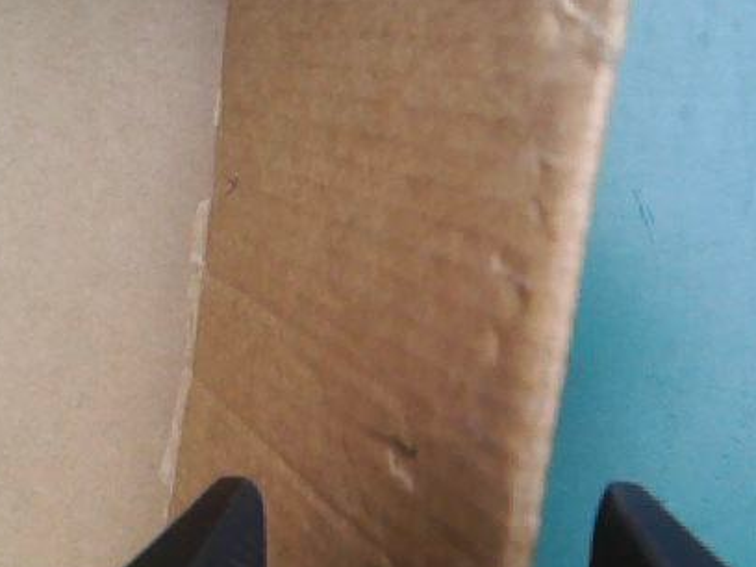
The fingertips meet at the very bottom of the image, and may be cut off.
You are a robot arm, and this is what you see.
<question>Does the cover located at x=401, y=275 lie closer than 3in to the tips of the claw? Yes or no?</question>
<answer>yes</answer>
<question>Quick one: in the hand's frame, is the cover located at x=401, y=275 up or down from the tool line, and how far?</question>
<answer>1.4in up</answer>
